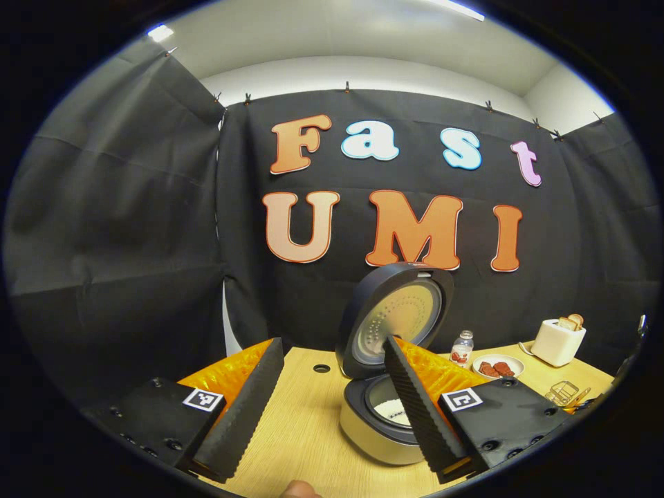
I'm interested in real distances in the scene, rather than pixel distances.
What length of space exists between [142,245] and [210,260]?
378 millimetres

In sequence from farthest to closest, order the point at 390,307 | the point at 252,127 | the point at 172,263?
the point at 252,127 → the point at 172,263 → the point at 390,307

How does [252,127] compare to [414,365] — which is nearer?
[414,365]

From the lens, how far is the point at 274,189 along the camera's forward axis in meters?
0.885

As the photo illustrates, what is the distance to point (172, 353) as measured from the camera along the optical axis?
559 mm

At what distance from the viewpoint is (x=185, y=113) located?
0.650 m

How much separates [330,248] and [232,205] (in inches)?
20.97

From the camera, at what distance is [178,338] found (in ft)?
1.986

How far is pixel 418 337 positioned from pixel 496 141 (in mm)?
1017

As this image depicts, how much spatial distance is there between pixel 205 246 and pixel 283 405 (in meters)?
0.774

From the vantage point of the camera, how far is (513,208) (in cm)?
68.8

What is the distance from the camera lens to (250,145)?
0.933 meters

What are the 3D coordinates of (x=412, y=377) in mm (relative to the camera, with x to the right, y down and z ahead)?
(41, 73, 89)

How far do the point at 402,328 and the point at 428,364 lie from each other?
29.1cm

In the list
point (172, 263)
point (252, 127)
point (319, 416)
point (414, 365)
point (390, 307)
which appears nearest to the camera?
point (414, 365)

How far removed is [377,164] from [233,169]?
0.680m

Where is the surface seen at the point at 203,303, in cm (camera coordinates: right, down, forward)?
(-54.0, 26.0, 78.9)

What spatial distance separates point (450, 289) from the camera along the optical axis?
1.195ft

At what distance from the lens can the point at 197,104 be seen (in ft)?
2.322

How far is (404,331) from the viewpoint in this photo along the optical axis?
368mm

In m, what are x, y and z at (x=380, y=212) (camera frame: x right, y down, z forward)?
(0.174, -0.150, 0.779)

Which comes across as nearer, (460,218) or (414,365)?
(414,365)

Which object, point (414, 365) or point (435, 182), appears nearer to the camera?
point (414, 365)
